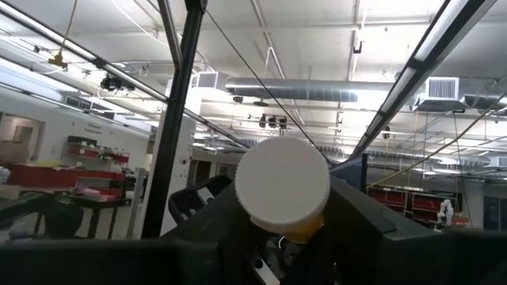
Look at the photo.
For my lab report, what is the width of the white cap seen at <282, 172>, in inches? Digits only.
1.0
